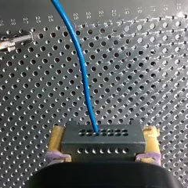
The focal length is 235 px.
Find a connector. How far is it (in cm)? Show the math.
Location: (104, 146)
Edges: (59, 141), (145, 141)
Span in the image = 145 − 59 = 86 px
Actual span ≈ 4.1 cm
Depth = focal length × actual span / span in the image = 235 × 4.1 / 86 = 11.2 cm
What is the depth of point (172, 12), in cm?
36.8
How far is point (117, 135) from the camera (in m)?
0.117
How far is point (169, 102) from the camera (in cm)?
41.9
